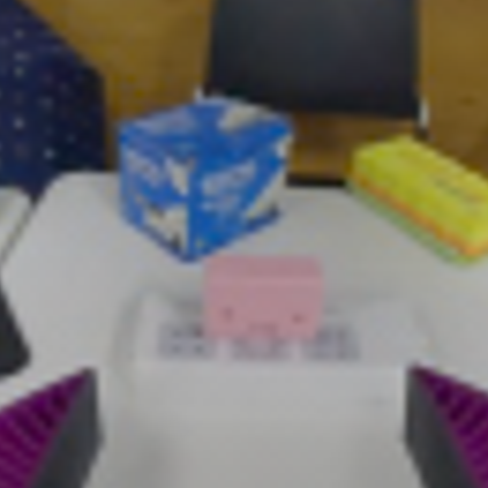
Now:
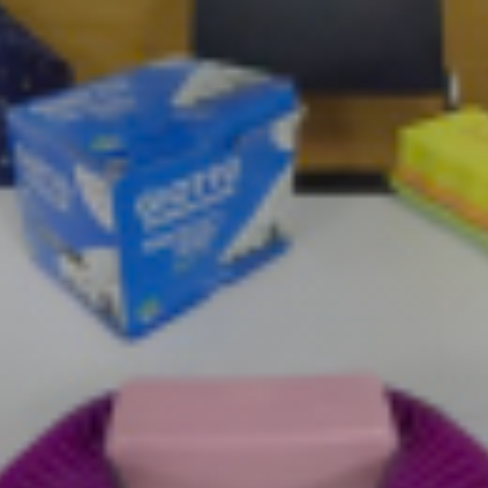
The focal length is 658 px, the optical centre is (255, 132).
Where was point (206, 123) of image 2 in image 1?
[237, 141]
